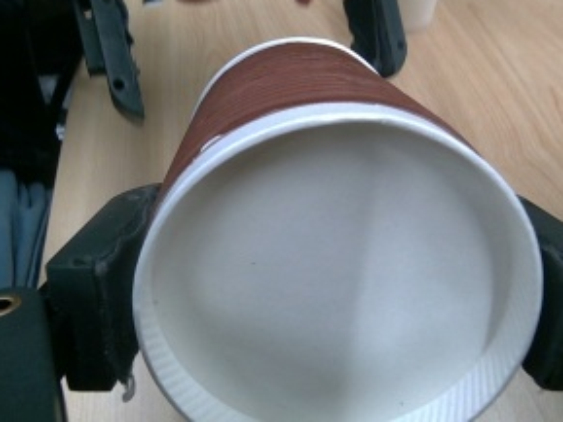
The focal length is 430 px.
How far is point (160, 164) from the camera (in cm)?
29.6
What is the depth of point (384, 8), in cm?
16.1
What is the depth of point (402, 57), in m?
0.164
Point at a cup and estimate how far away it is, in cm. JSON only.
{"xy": [334, 247], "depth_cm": 6.8}
